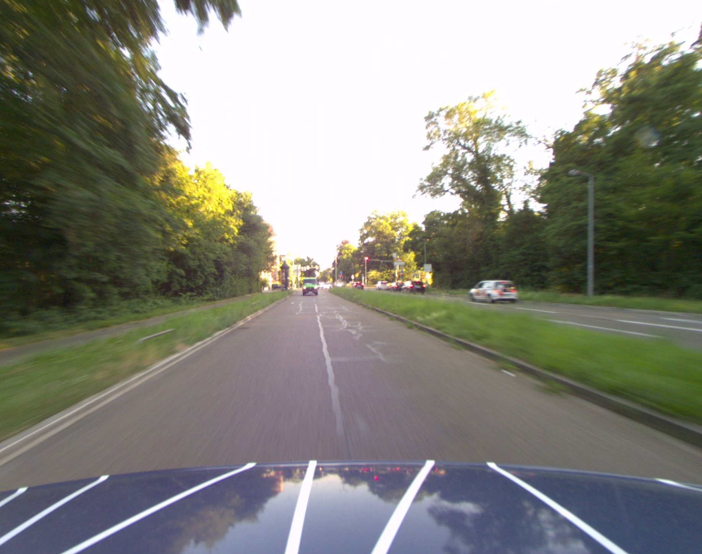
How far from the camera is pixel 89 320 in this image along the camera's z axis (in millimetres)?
12654

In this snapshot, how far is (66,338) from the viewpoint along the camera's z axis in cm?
1013

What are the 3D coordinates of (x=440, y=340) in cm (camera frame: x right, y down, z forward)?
(224, 166, 923)

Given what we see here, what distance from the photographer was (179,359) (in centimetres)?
702

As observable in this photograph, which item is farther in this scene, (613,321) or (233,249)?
(233,249)

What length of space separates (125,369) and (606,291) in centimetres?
2868

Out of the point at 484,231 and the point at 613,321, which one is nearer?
the point at 613,321

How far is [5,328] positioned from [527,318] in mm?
14304

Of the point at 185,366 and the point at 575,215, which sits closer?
the point at 185,366

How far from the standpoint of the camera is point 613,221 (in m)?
21.2

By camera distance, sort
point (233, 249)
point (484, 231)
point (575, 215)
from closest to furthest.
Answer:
point (575, 215), point (233, 249), point (484, 231)

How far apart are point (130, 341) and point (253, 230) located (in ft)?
99.6

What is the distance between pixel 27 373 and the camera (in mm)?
5897

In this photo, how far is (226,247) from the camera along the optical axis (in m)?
29.8

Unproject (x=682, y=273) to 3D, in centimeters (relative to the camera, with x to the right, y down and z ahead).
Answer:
(1780, -14, 2106)

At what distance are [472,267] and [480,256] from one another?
2.54 metres

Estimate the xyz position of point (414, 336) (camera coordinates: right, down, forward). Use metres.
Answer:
(1.79, 1.77, 10.46)

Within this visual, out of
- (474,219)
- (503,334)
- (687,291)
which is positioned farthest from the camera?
(474,219)

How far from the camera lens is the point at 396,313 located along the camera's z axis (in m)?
14.8

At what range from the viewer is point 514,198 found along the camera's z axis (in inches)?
1932

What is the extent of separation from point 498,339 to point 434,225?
46.8 m

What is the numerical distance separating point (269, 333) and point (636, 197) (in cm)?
2232

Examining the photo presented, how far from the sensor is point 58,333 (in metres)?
10.8
